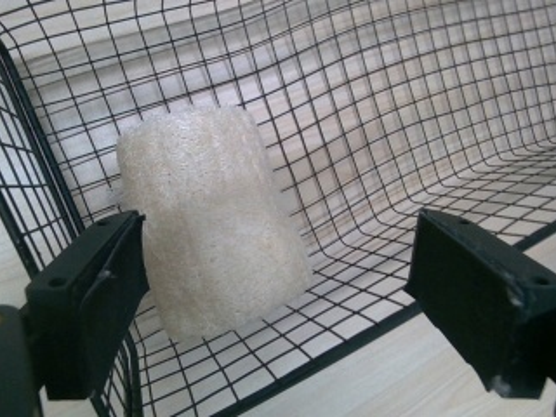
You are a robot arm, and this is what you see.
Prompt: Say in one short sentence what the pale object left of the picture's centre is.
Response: It is a pale, fibrous, rounded block that looks like a loofah sponge.

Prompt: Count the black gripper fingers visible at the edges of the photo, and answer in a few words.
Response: Two gripper fingers.

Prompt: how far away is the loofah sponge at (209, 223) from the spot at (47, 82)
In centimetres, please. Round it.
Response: 10 centimetres.

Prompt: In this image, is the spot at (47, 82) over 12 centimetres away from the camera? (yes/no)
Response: Yes.

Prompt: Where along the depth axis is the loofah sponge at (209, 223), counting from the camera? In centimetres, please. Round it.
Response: 13 centimetres.

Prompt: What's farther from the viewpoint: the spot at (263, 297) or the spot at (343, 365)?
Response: The spot at (343, 365).

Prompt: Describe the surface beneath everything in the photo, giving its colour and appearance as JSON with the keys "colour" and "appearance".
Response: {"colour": "pale beige", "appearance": "light wood grain"}

